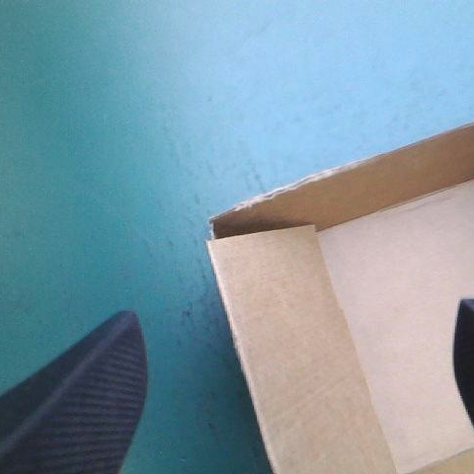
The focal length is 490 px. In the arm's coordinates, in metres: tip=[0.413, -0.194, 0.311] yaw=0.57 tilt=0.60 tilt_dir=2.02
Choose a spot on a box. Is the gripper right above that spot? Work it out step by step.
Box: pixel (347, 267)
Spot straight below the gripper: (270, 334)
Offset right in the image: about 0.059 m
Offset up in the image: about 0.047 m
Image right, in the arm's axes = (cos(yaw), sin(yaw)) = (cos(0.57), sin(0.57)) = (0.842, 0.540)
Image up, in the arm's axes = (-sin(yaw), cos(yaw)) = (-0.540, 0.842)
Move = offset right * image right + offset up * image up = 0.059 * (0.842, 0.540) + 0.047 * (-0.540, 0.842) = (0.024, 0.071) m
Goal = tip + move = (0.413, -0.194) + (0.024, 0.071) = (0.437, -0.123) m
Length of the move = sqrt(0.024^2 + 0.071^2) = 0.075 m
Lined up (within 0.02 m)? 0.075 >= 0.02, so no
